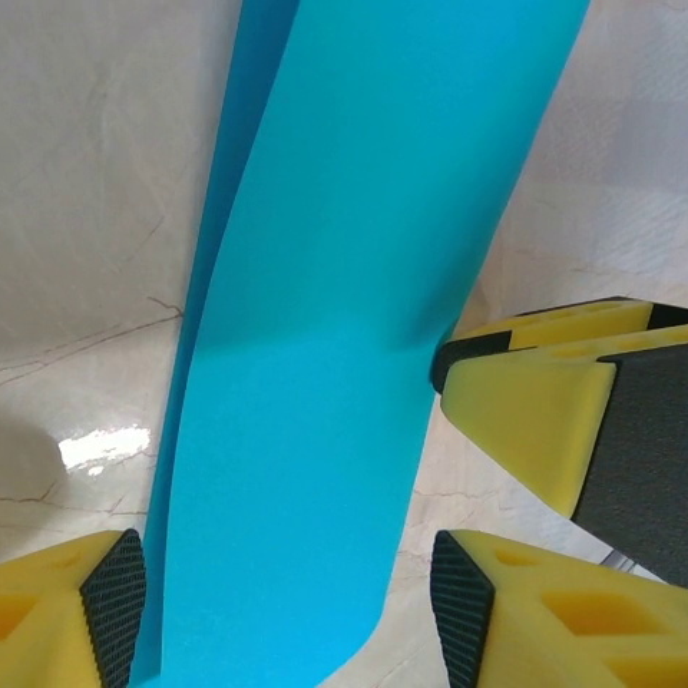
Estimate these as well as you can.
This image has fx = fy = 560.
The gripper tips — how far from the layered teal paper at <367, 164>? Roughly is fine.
The gap between the jaw tips and the layered teal paper at <367, 164> is about 8 centimeters.
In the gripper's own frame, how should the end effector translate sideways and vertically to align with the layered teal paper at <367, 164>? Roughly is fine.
The in-plane displacement from the gripper axis to the layered teal paper at <367, 164> amounts to 2 centimeters to the right and 5 centimeters up.
